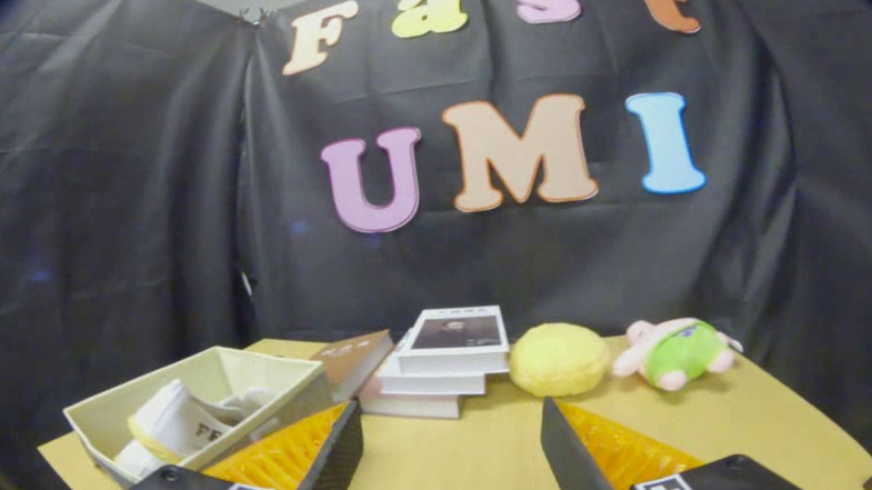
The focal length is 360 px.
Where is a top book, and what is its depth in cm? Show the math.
Position in the image: (458, 343)
Endpoints: (402, 341), (506, 338)
Span in the image = √((506 − 402)² + (341 − 338)²) = 104 px
Actual span ≈ 17.5 cm
Distance = focal length × actual span / span in the image = 360 × 17.5 / 104 = 60.6 cm
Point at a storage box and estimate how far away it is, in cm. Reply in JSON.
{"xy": [226, 371], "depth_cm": 42.5}
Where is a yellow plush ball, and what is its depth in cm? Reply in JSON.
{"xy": [561, 357], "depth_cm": 53.4}
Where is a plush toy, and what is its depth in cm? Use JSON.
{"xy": [680, 349], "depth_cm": 47.3}
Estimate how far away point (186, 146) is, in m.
0.861
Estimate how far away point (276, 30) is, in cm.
102.8
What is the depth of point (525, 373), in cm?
55.2
